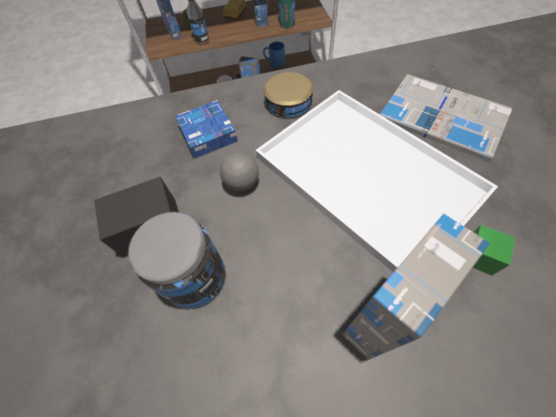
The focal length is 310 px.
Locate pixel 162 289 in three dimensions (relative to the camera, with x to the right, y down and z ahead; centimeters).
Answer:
(-11.5, 8.1, 30.7)

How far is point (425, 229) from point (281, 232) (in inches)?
7.68

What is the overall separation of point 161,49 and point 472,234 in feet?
4.714

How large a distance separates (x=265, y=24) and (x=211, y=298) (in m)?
1.342

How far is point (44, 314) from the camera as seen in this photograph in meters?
0.388

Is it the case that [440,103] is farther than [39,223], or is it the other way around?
[440,103]

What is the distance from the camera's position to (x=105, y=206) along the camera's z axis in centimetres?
39.4

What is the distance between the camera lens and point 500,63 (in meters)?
0.587

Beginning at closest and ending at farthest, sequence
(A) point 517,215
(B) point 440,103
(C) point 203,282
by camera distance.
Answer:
(C) point 203,282
(A) point 517,215
(B) point 440,103

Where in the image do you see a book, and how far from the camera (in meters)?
(447, 116), 0.510 meters

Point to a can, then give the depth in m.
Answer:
(288, 95), 0.520 m

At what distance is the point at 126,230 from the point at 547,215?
556 millimetres

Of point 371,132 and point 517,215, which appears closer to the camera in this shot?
point 517,215

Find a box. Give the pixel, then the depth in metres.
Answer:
[207,129], 0.500 metres

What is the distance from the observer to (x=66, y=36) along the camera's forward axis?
6.515ft

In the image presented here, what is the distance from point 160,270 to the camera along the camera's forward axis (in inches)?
11.67

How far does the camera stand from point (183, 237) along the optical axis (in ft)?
1.028

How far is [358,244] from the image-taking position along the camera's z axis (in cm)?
41.4

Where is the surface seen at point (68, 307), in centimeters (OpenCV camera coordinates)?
(-26.5, 12.6, 39.1)

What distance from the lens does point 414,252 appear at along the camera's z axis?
0.227 m
